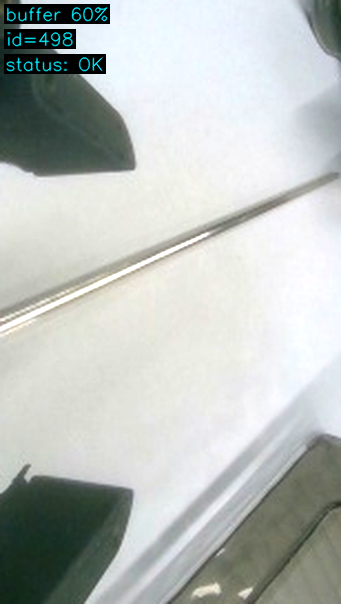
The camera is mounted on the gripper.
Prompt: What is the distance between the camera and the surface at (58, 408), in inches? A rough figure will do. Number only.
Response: 7

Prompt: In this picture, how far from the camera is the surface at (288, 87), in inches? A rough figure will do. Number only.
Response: 9

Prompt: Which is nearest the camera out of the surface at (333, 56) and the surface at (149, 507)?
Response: surface at (149, 507)

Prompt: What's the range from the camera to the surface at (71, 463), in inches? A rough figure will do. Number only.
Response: 7

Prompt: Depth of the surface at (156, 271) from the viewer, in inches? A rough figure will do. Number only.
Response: 8

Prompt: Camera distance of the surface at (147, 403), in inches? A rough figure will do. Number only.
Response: 8

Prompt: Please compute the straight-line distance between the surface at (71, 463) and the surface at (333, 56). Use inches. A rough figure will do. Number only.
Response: 9

